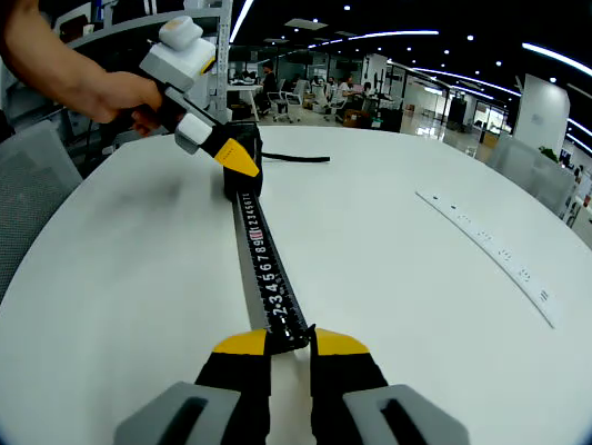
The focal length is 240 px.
> What's the depth of the case @ 242,174 in this frame?
approx. 25.2 cm
> I need the actual distance from the blade @ 266,269 to the case @ 242,174, not the on-screen one.
approx. 13.4 cm
> What's the depth to the blade @ 266,269?
approx. 15.5 cm
